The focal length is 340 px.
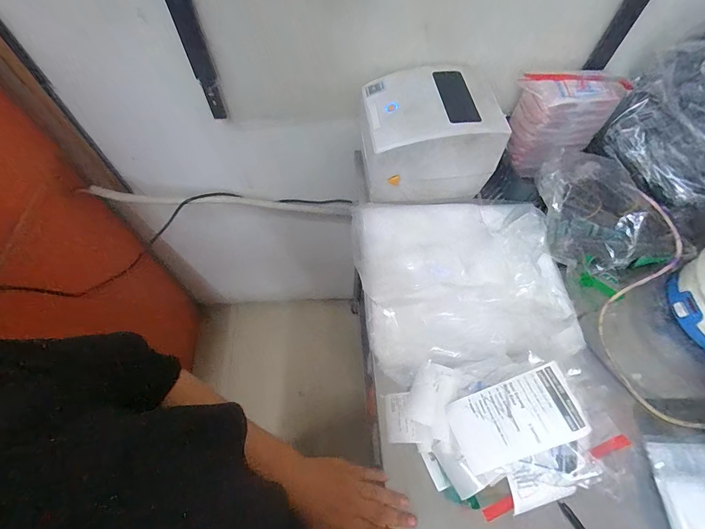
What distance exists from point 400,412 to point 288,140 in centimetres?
63.6

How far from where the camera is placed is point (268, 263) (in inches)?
45.82

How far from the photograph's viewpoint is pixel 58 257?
2.004ft

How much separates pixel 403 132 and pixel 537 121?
0.230 metres

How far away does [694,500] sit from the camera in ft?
1.328

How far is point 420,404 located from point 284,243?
74.7 cm

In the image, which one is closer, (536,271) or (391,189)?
(536,271)

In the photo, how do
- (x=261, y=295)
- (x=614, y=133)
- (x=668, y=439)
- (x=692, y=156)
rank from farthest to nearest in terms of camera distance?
(x=261, y=295)
(x=614, y=133)
(x=692, y=156)
(x=668, y=439)

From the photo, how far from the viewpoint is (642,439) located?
0.453 metres

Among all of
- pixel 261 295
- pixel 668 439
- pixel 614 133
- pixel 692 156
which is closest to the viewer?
pixel 668 439

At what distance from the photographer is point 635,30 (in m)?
0.524

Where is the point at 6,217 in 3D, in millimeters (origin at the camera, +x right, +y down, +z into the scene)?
(-534, -73, 521)

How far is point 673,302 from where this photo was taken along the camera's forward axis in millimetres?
536

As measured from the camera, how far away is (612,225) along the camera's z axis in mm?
544

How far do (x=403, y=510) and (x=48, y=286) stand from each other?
700 mm

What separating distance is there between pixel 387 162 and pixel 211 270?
844 millimetres

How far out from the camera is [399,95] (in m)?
0.538

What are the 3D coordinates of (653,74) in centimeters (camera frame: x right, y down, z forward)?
(47.4, -30.0, 53.2)

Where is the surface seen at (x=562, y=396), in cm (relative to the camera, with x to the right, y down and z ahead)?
(23.4, 14.7, 37.6)

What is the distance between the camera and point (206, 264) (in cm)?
112.5

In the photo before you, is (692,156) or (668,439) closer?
(668,439)

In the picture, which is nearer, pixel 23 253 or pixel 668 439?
pixel 668 439

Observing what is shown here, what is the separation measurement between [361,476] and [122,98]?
94.0 cm
